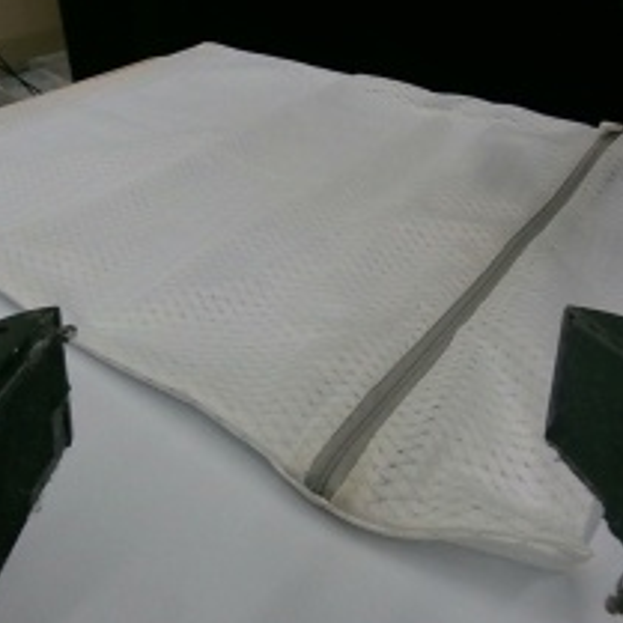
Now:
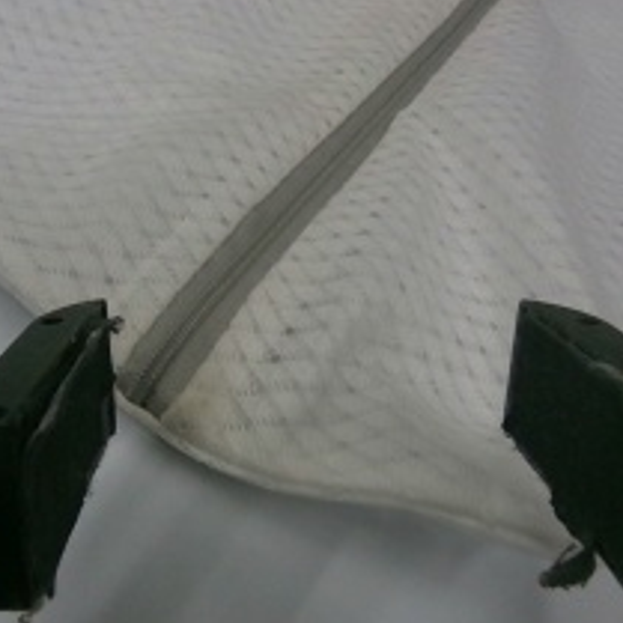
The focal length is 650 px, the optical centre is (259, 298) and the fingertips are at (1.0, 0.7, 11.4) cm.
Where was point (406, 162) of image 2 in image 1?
[465, 356]
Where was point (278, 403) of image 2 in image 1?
[397, 489]
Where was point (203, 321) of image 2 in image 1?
[350, 447]
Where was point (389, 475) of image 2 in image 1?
[463, 519]
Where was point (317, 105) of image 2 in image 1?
[406, 328]
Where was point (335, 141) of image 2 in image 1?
[419, 348]
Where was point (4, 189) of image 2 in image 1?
[232, 385]
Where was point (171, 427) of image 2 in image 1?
[337, 505]
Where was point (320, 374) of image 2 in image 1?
[420, 472]
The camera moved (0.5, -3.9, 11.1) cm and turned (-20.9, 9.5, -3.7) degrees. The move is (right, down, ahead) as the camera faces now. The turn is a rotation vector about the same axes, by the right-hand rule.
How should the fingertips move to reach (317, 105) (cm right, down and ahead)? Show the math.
In image 1: (406, 328)
Lens distortion: small
Corrected for the turn = (406, 328) rotated by (20.9, -9.5, 3.7) degrees = (305, 92)
Disparity in y = 92 - 105 = -13 px
Pixels from centre = 92 - 298 = -206 px
Depth = (focal length * move down - pixels from centre * move ahead) / disparity = (650 * (-3.9) - (-206) * 11.1) / (-13) = (-2535 - (-2286.6)) / (-13) = -248.4 / (-13) = 19.1 cm
Right of the camera = (x - centre x) * depth / focal length = (317 - 259) * 19.1 / 650 = 1.7 cm
Down from the camera = (y - centre y) * depth / focal length = (105 - 298) * 19.1 / 650 = -5.7 cm
Offset = (right, down, depth) - fingertips = (1.7, -5.7, 19.1) - (1.0, 0.7, 11.4) = (0.7, -6.4, 7.7) cm
Would the fingertips close on that exact spot? no
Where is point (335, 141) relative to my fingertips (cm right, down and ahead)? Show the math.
In image 1: (419, 348)
Lens distortion: small
Corrected for the turn = (419, 348) rotated by (20.9, -9.5, 3.7) degrees = (315, 114)
Disparity in y = 114 - 141 = -27 px
Pixels from centre = 114 - 298 = -184 px
Depth = (focal length * move down - pixels from centre * move ahead) / disparity = (650 * (-3.9) - (-184) * 11.1) / (-27) = (-2535 - (-2042.4)) / (-27) = -492.6 / (-27) = 18.2 cm
Right of the camera = (x - centre x) * depth / focal length = (335 - 259) * 18.2 / 650 = 2.1 cm
Down from the camera = (y - centre y) * depth / focal length = (141 - 298) * 18.2 / 650 = -4.4 cm
Offset = (right, down, depth) - fingertips = (2.1, -4.4, 18.2) - (1.0, 0.7, 11.4) = (1.1, -5.1, 6.8) cm
Would the fingertips close on that exact spot? no
